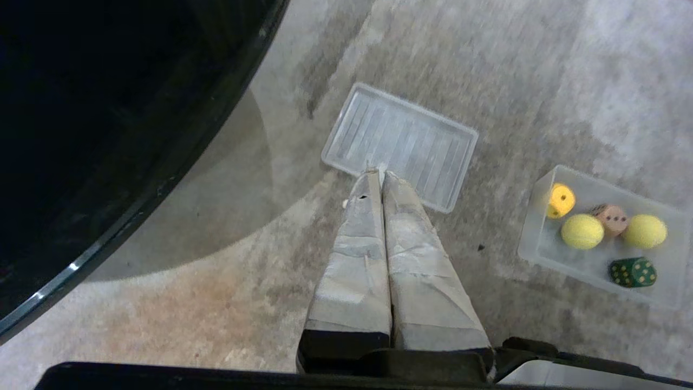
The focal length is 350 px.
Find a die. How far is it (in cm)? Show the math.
Location: (631, 271)
Opposite edges: (631, 257), (634, 287)
Size in pixels = √((634 - 631)² + (287 - 257)²) = 30 px
True size ≈ 5.3 cm
Distance from the camera = focal length · true size / size in pixels = 350 · 5.3 / 30 = 61.8 cm
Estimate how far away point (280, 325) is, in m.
0.60
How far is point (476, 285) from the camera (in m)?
0.64
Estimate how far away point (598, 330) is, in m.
0.64
